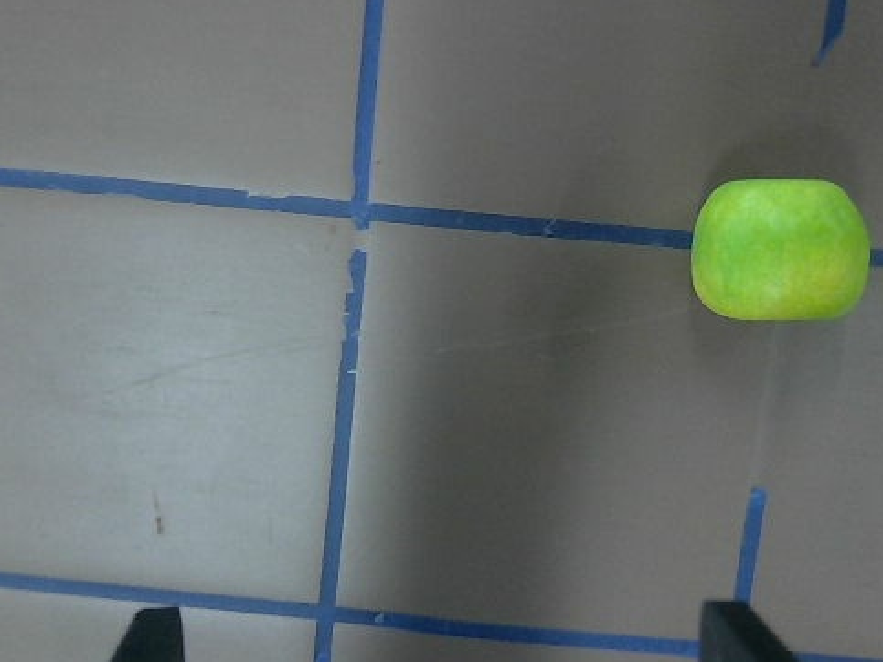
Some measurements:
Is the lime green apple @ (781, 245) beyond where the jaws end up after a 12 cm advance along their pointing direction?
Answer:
Yes
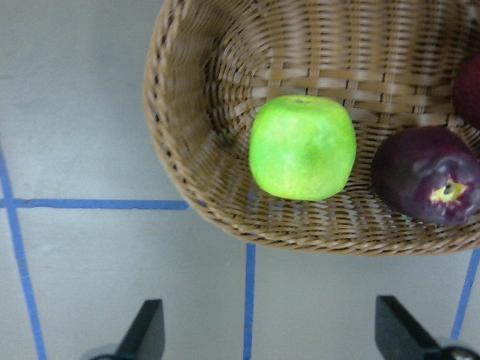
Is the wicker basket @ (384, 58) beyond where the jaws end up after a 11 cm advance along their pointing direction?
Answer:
Yes
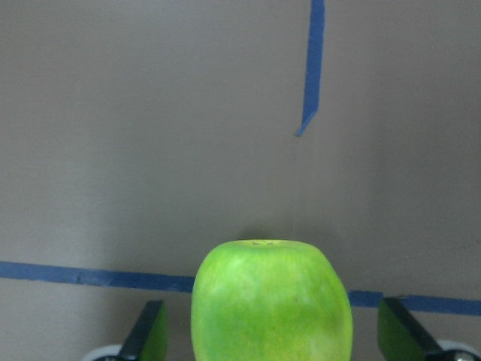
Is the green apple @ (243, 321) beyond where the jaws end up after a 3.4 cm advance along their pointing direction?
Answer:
No
